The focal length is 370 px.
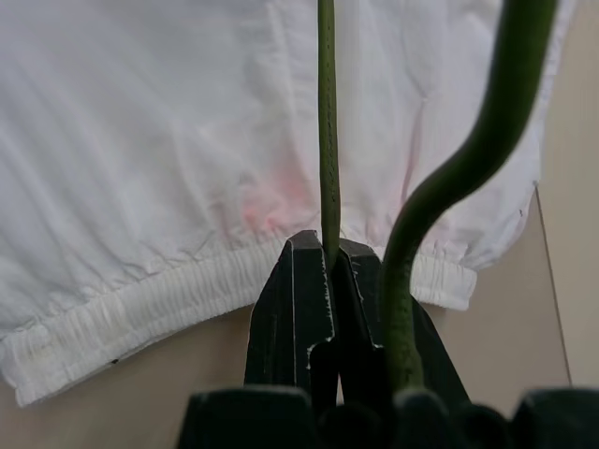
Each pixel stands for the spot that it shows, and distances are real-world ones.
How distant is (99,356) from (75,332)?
11 millimetres

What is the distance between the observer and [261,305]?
0.225 ft

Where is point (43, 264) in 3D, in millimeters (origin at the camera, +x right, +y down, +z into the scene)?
(-79, 13, 115)

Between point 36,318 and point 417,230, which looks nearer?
point 417,230

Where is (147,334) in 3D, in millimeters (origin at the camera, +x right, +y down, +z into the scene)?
(-49, 37, 121)

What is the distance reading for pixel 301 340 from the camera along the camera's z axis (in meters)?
0.057

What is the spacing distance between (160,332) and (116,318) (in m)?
0.015

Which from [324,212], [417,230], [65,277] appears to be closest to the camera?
[417,230]

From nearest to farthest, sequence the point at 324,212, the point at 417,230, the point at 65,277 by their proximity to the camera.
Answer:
the point at 417,230
the point at 324,212
the point at 65,277

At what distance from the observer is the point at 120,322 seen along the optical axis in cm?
11.9

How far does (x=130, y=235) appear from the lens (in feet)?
0.412

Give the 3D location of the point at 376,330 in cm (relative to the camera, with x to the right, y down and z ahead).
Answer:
(1.3, 1.7, 6.0)

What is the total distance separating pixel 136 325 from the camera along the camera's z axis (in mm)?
121

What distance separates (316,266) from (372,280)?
11 mm

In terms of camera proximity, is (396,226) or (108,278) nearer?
(396,226)

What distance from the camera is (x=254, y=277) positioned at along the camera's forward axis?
128mm

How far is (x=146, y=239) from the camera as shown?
0.127 meters

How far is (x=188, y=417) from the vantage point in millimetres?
47

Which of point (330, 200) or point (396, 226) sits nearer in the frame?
point (396, 226)

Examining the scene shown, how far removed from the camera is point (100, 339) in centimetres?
11.7
